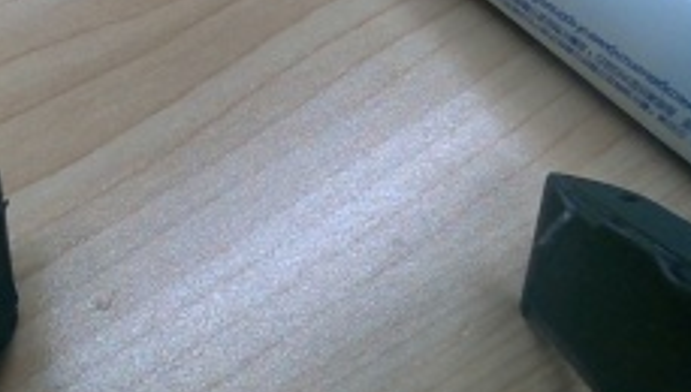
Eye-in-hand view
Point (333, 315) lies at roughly eleven centimetres from the camera.
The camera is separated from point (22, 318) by ten centimetres.
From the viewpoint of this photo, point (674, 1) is eleven centimetres away.
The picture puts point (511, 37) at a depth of fourteen centimetres.
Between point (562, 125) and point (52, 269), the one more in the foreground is point (52, 269).
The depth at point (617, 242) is seven centimetres.
